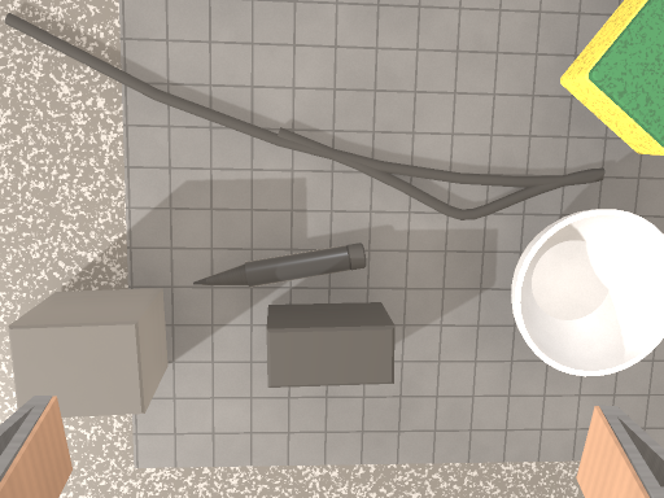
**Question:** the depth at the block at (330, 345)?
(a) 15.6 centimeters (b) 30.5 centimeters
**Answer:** (b)

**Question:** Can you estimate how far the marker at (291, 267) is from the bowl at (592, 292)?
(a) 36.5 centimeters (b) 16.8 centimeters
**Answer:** (b)

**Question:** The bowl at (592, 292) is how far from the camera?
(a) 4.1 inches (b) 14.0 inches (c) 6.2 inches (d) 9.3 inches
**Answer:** (b)

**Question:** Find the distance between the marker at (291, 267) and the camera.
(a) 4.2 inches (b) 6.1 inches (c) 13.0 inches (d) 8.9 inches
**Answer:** (c)

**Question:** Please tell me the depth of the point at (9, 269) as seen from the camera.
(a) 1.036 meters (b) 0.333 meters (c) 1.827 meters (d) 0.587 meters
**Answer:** (b)

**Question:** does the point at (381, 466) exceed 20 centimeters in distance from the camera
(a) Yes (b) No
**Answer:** (a)

